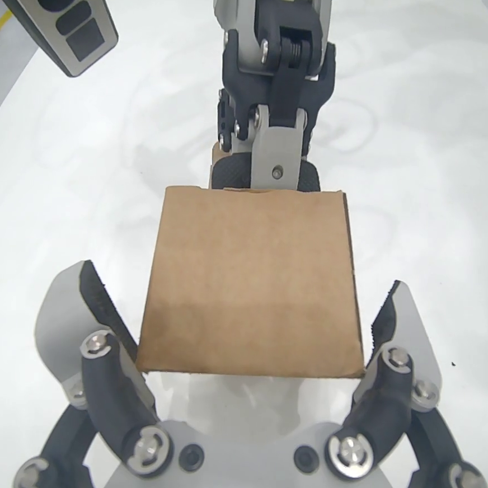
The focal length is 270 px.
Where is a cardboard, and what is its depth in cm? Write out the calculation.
Location: (253, 290)
Opposite edges: (150, 278), (354, 285)
Size in pixels = √((354 - 150)² + (285 - 278)²) = 204 px
True size ≈ 7.9 cm
Distance = focal length × true size / size in pixels = 270 × 7.9 / 204 = 10.5 cm
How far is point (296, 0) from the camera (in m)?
0.103
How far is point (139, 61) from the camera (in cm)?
28.3
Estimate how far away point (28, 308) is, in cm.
18.2
